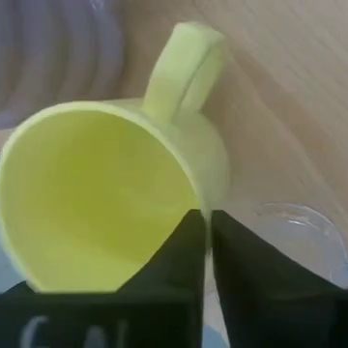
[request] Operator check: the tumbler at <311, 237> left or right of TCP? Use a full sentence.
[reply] Relative to the gripper, the tumbler at <311, 237> is on the right.
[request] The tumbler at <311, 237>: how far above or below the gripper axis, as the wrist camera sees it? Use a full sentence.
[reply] In the gripper frame, the tumbler at <311, 237>'s up/down displacement from the approach line is 4.2 centimetres down.
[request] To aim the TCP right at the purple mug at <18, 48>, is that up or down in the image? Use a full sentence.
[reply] In my own camera frame, to point at the purple mug at <18, 48> I have to go up.
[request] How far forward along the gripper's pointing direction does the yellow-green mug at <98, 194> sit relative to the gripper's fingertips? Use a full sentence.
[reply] To be level with the yellow-green mug at <98, 194>, the gripper must still advance 3.5 centimetres.
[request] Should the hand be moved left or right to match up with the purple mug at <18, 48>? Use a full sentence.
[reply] Relative to the gripper, the purple mug at <18, 48> is on the left.
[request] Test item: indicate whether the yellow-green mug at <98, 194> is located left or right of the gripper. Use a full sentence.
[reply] In this image, the yellow-green mug at <98, 194> sits on the gripper's left.
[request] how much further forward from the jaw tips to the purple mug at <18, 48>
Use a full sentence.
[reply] The approach-axis offset between the TCP and the purple mug at <18, 48> is 2.2 centimetres.
